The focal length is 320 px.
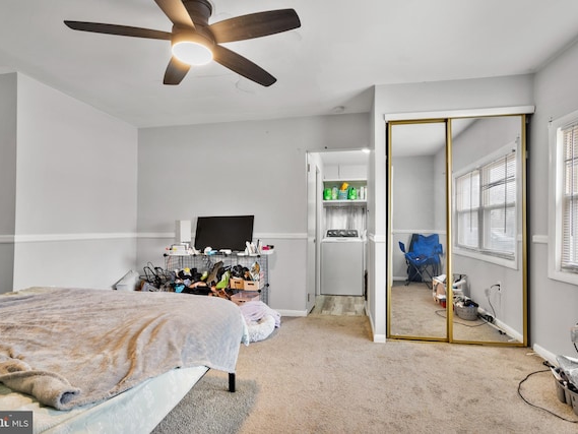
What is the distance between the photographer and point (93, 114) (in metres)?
3.79

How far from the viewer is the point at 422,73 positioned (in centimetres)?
294

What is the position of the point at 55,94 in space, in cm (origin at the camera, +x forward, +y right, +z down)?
(329, -239, -126)

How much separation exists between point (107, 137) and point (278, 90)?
229 cm

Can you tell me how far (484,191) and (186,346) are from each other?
9.52ft

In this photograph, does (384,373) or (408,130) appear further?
(408,130)

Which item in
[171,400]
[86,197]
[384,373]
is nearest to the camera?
[171,400]

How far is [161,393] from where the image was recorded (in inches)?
49.2

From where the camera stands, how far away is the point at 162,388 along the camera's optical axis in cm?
126

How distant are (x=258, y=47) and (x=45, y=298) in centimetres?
230

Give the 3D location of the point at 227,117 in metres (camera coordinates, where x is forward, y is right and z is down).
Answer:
(4.11, -0.79, -1.27)

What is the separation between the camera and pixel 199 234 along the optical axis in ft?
13.7

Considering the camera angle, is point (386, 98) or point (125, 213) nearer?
point (386, 98)

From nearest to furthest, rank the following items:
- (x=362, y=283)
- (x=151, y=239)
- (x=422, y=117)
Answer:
(x=422, y=117) < (x=151, y=239) < (x=362, y=283)

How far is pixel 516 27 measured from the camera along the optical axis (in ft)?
7.46

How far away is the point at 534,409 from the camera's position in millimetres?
1953

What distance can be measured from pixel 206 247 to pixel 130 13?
2.58 metres

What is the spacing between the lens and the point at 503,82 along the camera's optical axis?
2991mm

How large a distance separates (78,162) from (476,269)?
14.0 ft

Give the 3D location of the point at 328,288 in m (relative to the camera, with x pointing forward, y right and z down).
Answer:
(5.34, 0.66, 1.17)

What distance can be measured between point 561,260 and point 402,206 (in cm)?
128

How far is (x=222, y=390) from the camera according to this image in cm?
213

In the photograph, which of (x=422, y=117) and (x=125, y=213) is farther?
(x=125, y=213)
